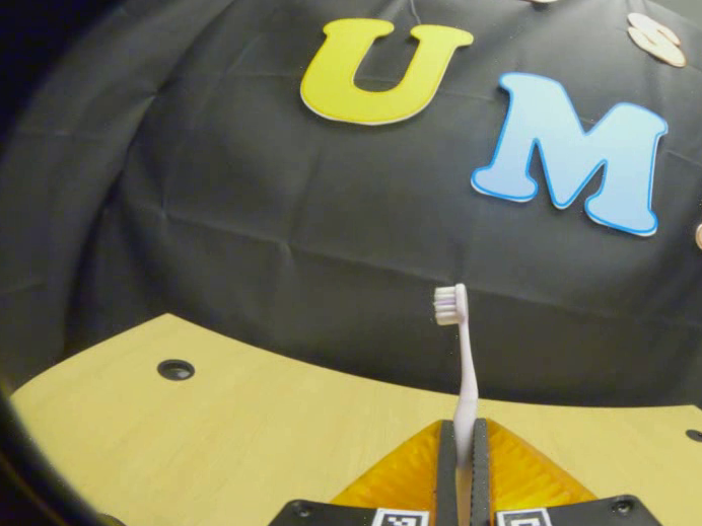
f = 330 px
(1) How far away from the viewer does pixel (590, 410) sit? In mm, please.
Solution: 415 mm
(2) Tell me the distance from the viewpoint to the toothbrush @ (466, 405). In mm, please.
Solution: 120 mm
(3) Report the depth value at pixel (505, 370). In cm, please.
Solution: 53.3 cm
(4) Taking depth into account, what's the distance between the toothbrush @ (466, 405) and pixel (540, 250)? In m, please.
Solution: 0.492 m
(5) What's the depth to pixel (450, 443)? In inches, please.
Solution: 3.8 in
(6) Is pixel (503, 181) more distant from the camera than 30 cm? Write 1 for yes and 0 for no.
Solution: 1
